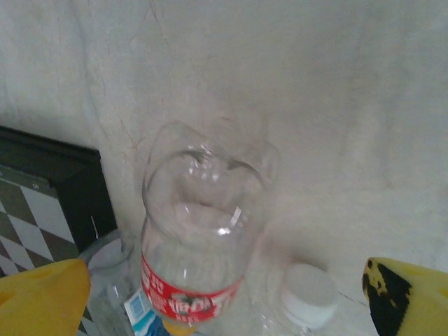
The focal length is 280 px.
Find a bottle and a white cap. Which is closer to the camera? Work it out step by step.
Bottle: at (207, 194), depth ~ 10.8 cm
White cap: at (309, 292), depth ~ 14.9 cm
Depths: 10.8 < 14.9
Closer: bottle
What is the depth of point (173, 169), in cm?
10.9
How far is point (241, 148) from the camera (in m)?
0.151
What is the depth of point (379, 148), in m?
0.121
